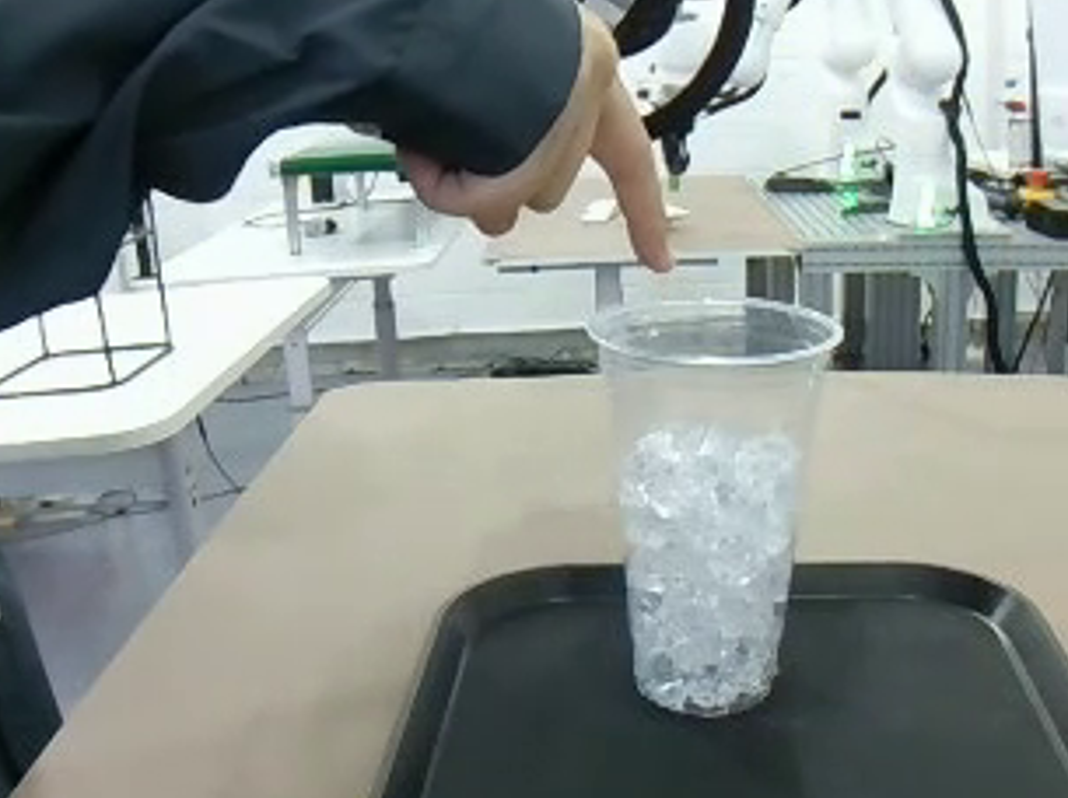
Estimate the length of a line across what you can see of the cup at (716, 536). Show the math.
True size ≈ 16.0 cm
Edge pixels: (716, 302), (716, 715)
Apparent size = 715 − 302 = 413 px
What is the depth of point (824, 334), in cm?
44.2
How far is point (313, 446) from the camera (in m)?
0.82
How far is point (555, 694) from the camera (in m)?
0.51
